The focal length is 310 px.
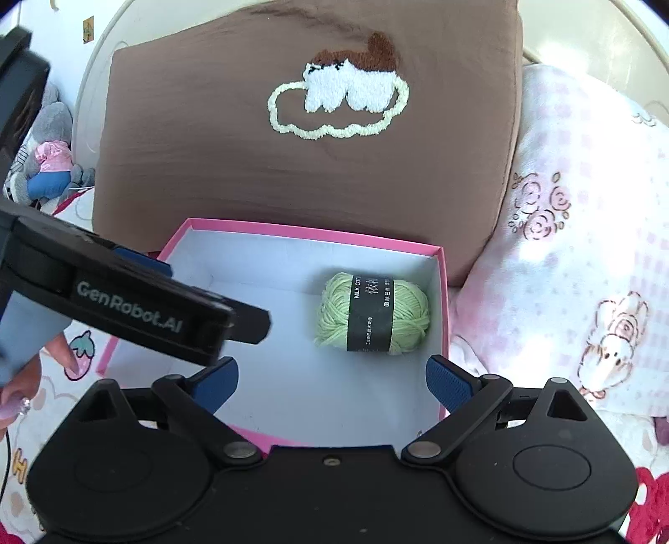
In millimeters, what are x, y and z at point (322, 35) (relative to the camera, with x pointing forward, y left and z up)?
(251, 10, 268)

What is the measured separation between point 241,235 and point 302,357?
0.15 meters

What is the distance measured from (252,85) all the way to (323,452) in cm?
35.8

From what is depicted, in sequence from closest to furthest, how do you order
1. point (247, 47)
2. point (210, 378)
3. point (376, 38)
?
point (210, 378) < point (376, 38) < point (247, 47)

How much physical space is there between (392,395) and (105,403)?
0.868ft

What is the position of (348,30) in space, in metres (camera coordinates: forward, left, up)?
(0.240, -0.018, 0.266)

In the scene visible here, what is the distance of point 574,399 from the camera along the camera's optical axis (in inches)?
2.62

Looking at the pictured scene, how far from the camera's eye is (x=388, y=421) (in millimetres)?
273

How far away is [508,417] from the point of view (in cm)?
7.5

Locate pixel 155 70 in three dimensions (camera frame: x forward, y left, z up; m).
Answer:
(0.313, 0.254, 0.313)

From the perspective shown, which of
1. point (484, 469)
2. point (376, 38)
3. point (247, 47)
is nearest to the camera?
point (484, 469)

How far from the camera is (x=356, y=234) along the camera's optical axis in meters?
0.30

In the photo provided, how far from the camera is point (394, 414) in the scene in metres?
0.28

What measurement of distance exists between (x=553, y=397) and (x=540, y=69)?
34.7 cm

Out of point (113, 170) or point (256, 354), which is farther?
point (113, 170)

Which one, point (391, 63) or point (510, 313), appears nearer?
point (391, 63)

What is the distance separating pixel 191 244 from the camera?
0.35 m

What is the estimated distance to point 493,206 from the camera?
293 millimetres

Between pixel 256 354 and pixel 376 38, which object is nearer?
pixel 376 38

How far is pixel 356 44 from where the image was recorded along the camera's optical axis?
241 millimetres

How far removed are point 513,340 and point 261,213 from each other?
0.30 m

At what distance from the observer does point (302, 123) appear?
11.29 inches

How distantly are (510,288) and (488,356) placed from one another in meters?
0.07
